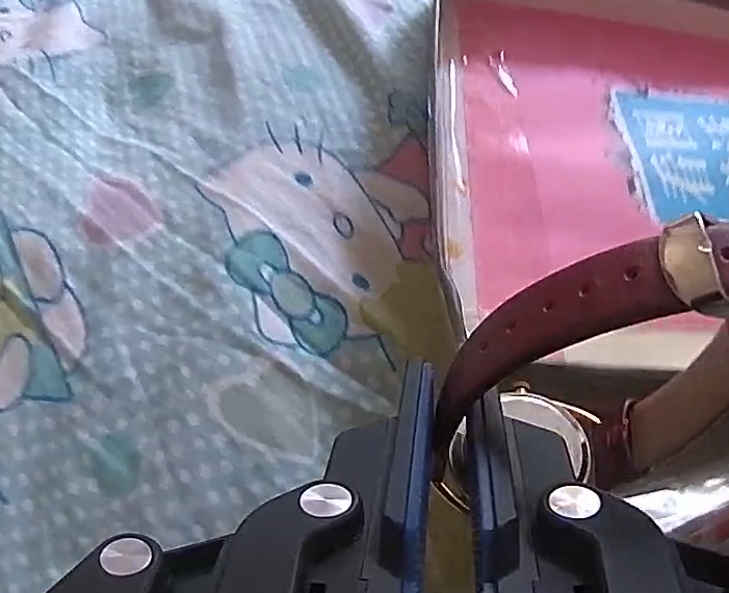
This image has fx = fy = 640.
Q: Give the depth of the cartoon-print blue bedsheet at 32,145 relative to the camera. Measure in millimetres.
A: 227 mm.
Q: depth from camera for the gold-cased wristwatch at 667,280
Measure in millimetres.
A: Around 81 mm.
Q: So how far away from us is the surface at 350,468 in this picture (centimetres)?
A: It's about 9.2 cm away.
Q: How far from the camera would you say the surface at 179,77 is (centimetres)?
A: I'd estimate 25.7 cm.
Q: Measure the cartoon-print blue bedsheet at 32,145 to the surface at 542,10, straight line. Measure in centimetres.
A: Straight line: 24.7 cm.
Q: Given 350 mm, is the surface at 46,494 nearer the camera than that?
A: Yes
